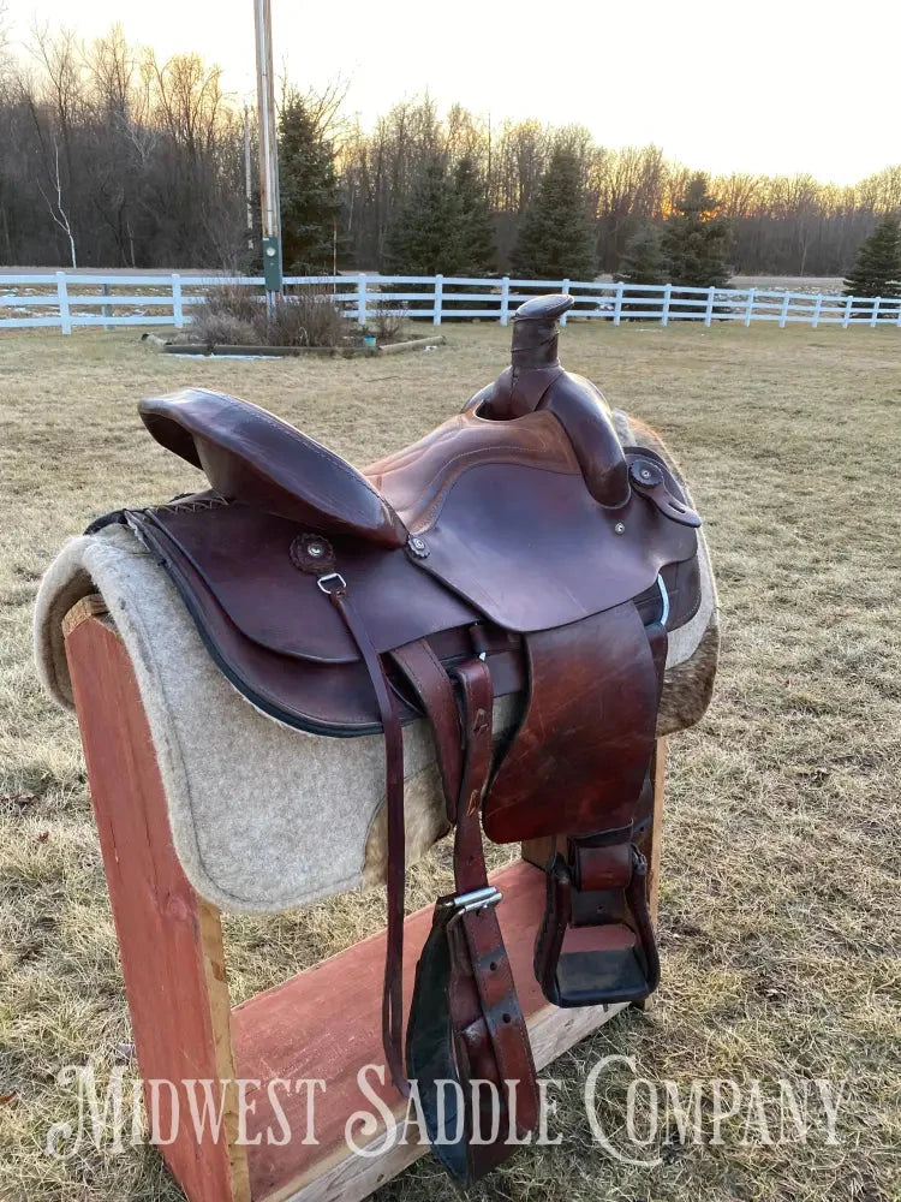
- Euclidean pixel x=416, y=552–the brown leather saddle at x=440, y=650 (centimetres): 10.3
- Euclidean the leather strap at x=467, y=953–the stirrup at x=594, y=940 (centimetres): 31.8
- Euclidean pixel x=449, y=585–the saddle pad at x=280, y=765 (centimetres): 24.2
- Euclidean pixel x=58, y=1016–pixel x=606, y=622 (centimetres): 103.0
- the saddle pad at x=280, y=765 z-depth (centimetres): 92.8
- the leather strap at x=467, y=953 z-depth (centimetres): 103.2
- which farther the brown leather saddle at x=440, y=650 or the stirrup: stirrup
